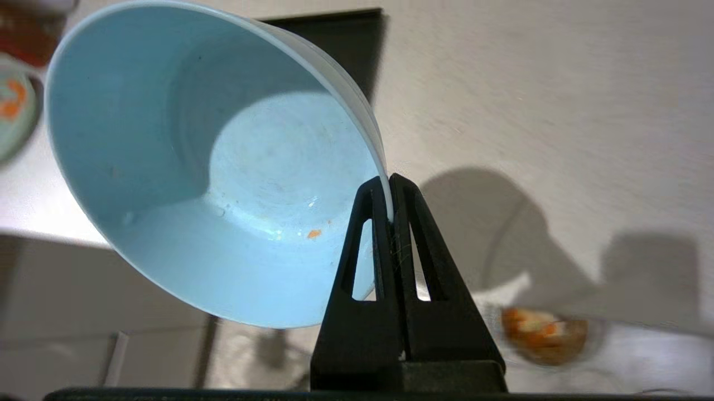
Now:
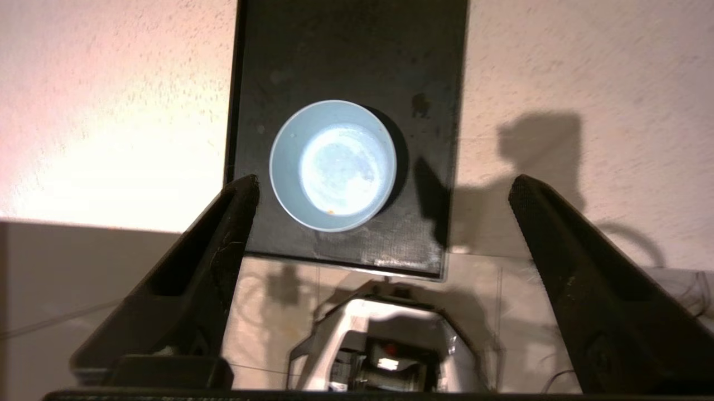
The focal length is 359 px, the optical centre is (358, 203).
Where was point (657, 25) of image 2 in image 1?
[536, 90]
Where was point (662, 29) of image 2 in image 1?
[539, 92]
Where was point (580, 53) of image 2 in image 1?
[472, 111]
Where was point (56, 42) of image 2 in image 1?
hidden
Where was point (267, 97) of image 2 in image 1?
hidden
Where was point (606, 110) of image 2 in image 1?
[492, 159]
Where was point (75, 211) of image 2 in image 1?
[62, 231]
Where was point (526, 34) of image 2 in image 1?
[429, 96]
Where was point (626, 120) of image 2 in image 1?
[509, 168]
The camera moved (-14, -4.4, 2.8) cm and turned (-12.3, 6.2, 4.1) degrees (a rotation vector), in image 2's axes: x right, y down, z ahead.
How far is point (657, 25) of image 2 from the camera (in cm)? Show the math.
In image 1: (536, 90)
Lens distortion: small
Corrected for the turn = (536, 90) rotated by (12.3, -6.2, -4.1) degrees = (493, -7)
Parallax in x = 493 - 657 = -164 px
Pixels from centre = 493 - 358 = 135 px
Depth = (focal length × move right - pixels from centre × move ahead) / parallax = (359 × (-14) - 135 × 2.8) / (-164) = (-5026 - 378) / (-164) = -5404 / (-164) = 33.0 cm
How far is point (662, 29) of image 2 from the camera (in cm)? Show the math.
In image 1: (539, 92)
Lens distortion: small
Corrected for the turn = (539, 92) rotated by (12.3, -6.2, -4.1) degrees = (496, -4)
Parallax in x = 496 - 662 = -166 px
Pixels from centre = 496 - 358 = 138 px
Depth = (focal length × move right - pixels from centre × move ahead) / parallax = (359 × (-14) - 138 × 2.8) / (-166) = (-5026 - 386.4) / (-166) = -5412.4 / (-166) = 32.6 cm
